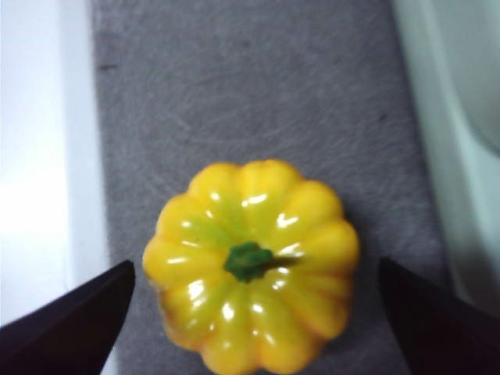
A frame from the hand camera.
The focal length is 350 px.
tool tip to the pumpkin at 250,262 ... 1.6 cm
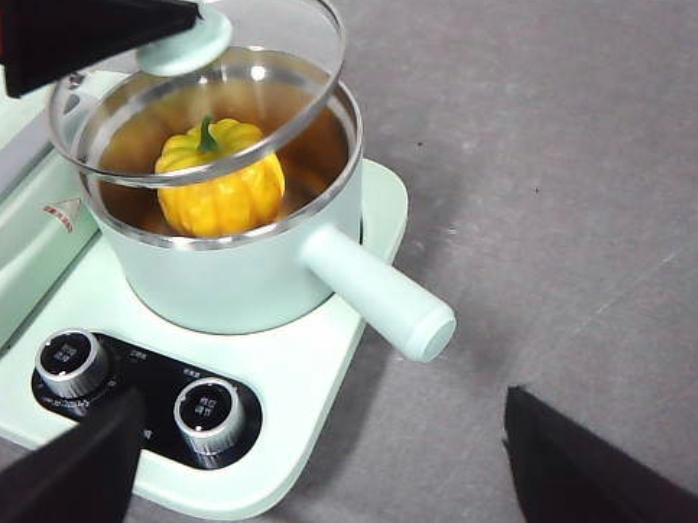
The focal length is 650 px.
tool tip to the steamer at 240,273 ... 21.2 cm
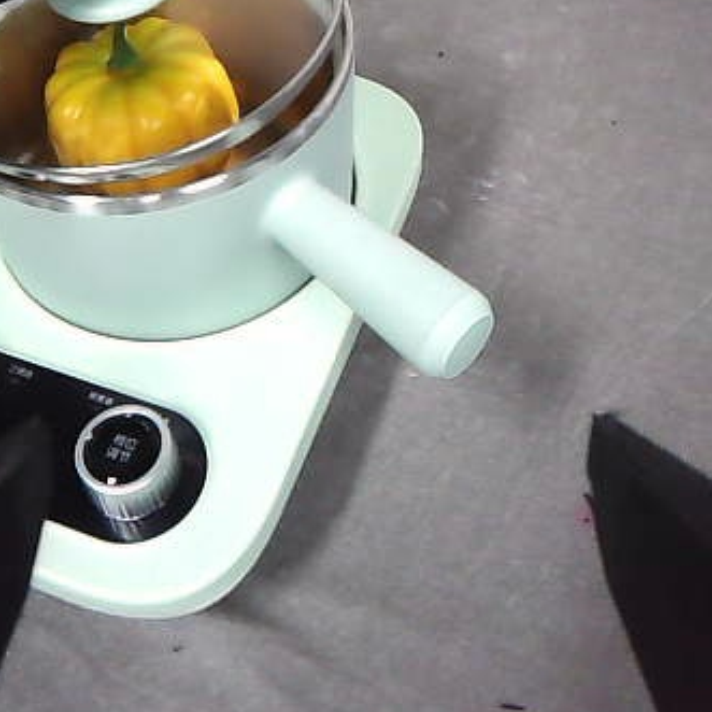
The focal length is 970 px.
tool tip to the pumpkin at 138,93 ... 28.2 cm
